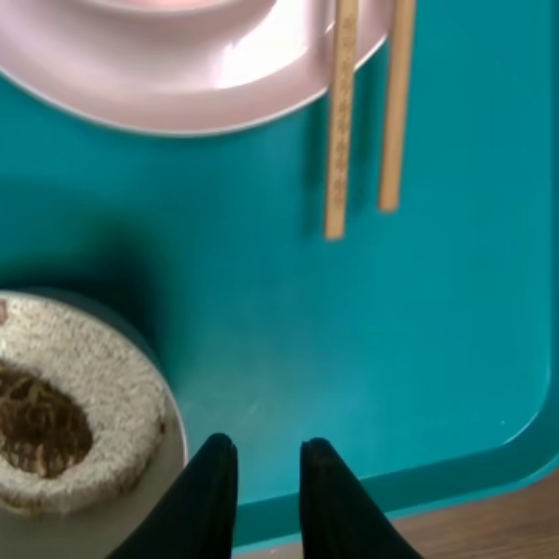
[INFO] sideways alignment to the round pale pink plate located at 215,70: left: 0.019 m
[INFO] required lateral move for the teal tray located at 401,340: right
[INFO] Fingers up or down in cam image for the round pale pink plate located at 215,70: up
